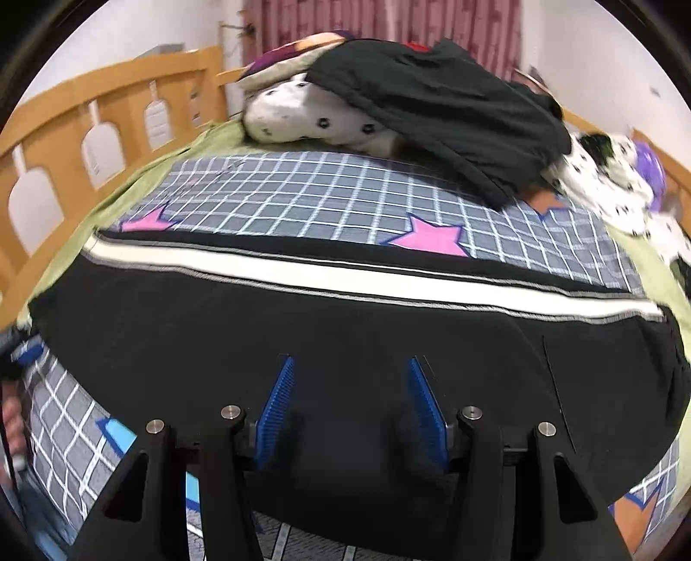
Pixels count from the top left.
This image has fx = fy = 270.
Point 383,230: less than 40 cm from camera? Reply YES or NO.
YES.

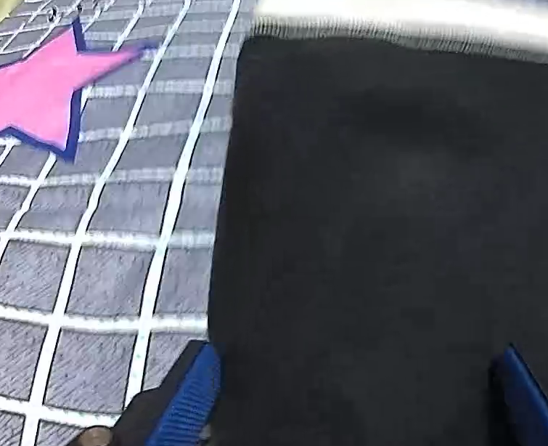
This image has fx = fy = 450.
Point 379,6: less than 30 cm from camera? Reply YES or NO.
YES.

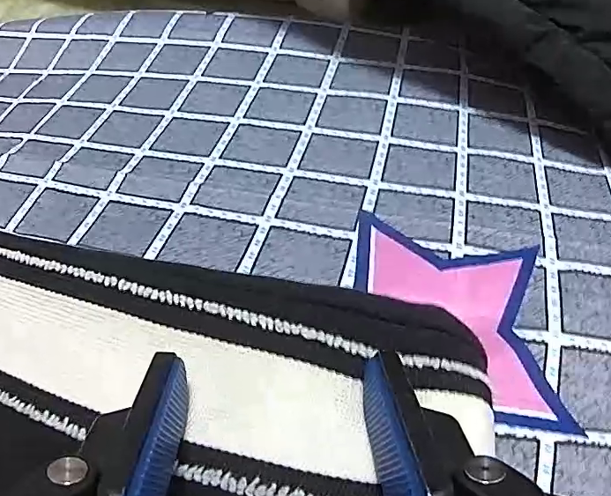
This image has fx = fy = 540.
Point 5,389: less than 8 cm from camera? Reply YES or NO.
NO.

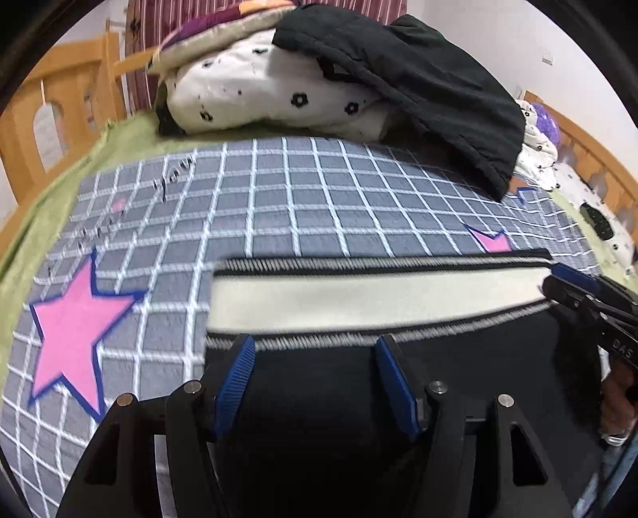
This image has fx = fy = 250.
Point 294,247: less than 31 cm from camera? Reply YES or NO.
YES.

